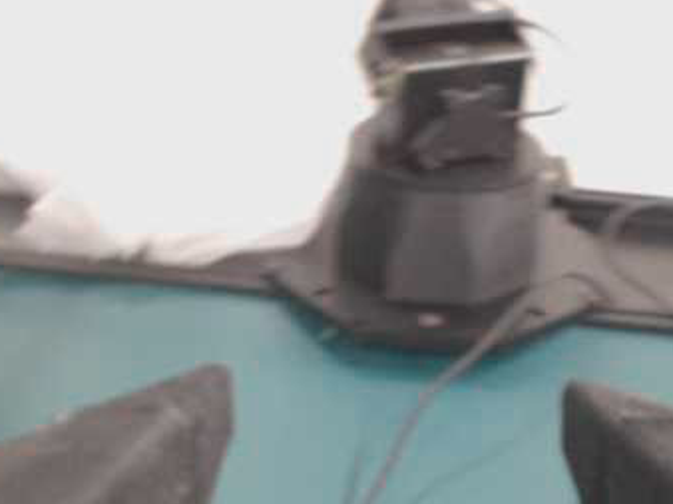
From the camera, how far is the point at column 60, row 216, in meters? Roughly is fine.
About 0.84 m from the camera.
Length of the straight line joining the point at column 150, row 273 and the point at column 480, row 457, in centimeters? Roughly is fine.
Looks like 27 cm.
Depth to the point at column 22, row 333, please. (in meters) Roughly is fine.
Somewhere near 0.73 m.
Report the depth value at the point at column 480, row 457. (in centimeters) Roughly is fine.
Roughly 63 cm.
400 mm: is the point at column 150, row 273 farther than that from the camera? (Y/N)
Y.
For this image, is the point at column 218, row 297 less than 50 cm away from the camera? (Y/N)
N.
